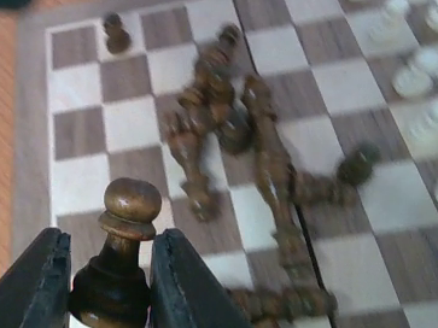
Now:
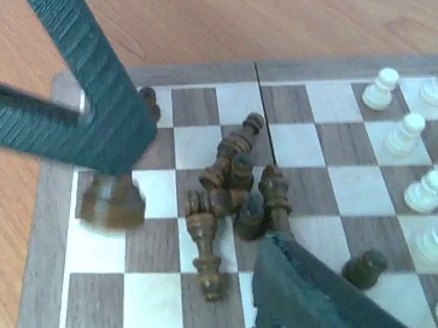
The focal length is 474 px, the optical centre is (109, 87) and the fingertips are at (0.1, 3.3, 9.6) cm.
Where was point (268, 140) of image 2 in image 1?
[246, 50]
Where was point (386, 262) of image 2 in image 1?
[379, 153]
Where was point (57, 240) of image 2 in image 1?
[39, 186]
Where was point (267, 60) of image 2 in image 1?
out of view
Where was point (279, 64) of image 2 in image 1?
out of view
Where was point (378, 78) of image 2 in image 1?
out of view
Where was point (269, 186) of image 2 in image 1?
[251, 96]
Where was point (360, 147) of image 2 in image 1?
[343, 42]
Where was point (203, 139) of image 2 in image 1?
[178, 59]
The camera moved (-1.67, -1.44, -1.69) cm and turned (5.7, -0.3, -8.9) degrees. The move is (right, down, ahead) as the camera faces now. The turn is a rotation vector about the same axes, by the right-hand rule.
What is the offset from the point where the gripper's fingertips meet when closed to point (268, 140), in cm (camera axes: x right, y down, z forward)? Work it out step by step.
In image 1: (246, 50)
Lens distortion: small
With the camera's turn undone = (246, 50) rotated by (-5.7, 0.3, 8.9) degrees = (249, 119)
Parallax in y = 119 − 140 = -21 px
Pixels from centre = 119 − 87 = 32 px
Depth = (focal length × move down − pixels from centre × move ahead) ÷ parallax = (474 × (-1.44) − 32 × (-1.69)) ÷ (-21) = (-682.56 − (-54.08)) ÷ (-21) = -628.48 ÷ (-21) = 29.9 cm
Right of the camera = (x − centre x) × depth ÷ focal length = (268 − 109) × 29.9 ÷ 474 = 10.0 cm
Down from the camera = (y − centre y) × depth ÷ focal length = (140 − 87) × 29.9 ÷ 474 = 3.3 cm
Offset = (right, down, depth) − fingertips = (10.0, 3.3, 29.9) − (0.1, 3.3, 9.6) = (9.9, 0.0, 20.3) cm
Is that point where the fingertips would close? no
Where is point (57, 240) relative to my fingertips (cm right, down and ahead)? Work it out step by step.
In image 1: (39, 186)
Lens distortion: small
With the camera's turn undone = (39, 186) rotated by (-5.7, 0.3, 8.9) degrees = (21, 224)
Parallax in x = 21 − 57 = -36 px
Pixels from centre = 21 − 109 = -88 px
Depth = (focal length × move right − pixels from centre × move ahead) ÷ parallax = (474 × (-1.67) − (-88) × (-1.69)) ÷ (-36) = (-791.58 − 148.72) ÷ (-36) = -940.3 ÷ (-36) = 26.1 cm
Right of the camera = (x − centre x) × depth ÷ focal length = (57 − 109) × 26.1 ÷ 474 = -2.9 cm
Down from the camera = (y − centre y) × depth ÷ focal length = (240 − 87) × 26.1 ÷ 474 = 8.4 cm
Offset = (right, down, depth) − fingertips = (-2.9, 8.4, 26.1) − (0.1, 3.3, 9.6) = (-3.0, 5.1, 16.5) cm
Is that point where the fingertips would close? no
